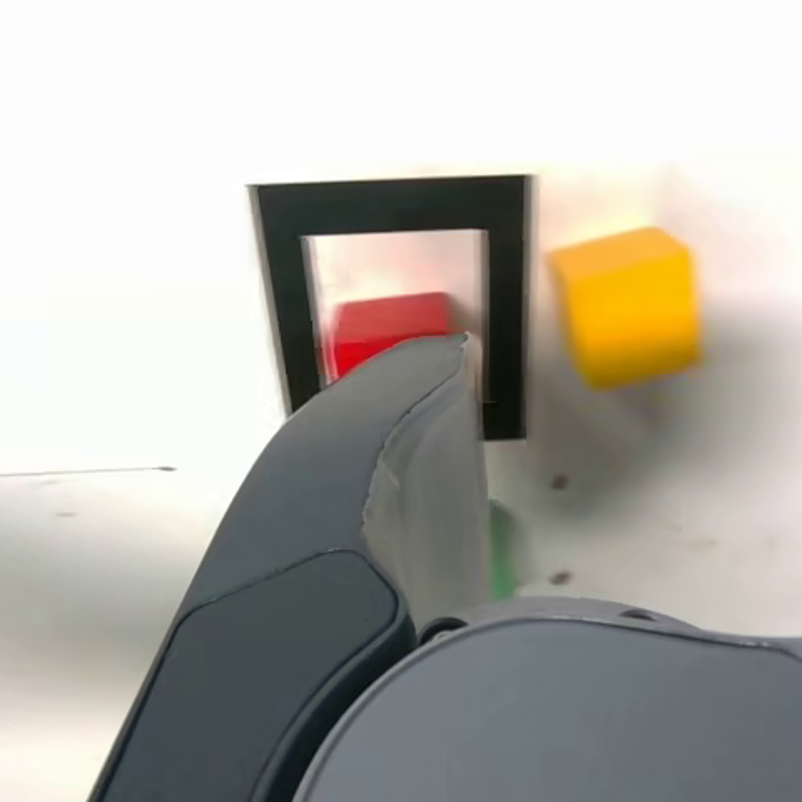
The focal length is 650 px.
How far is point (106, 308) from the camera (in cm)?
23.5
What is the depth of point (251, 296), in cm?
23.7
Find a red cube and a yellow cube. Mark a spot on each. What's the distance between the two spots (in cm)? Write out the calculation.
Red cube: pixel (381, 331), depth ≈ 21.5 cm
Yellow cube: pixel (624, 304), depth ≈ 20.8 cm
Offset in the image plane ≈ 7.8 cm
Depth offset = 21.5 − 20.8 = 0.7 cm
Distance = √(offset in the image plane² + depth offset²) = √(7.8² + 0.7²) = 7.8 cm
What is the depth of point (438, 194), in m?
0.226
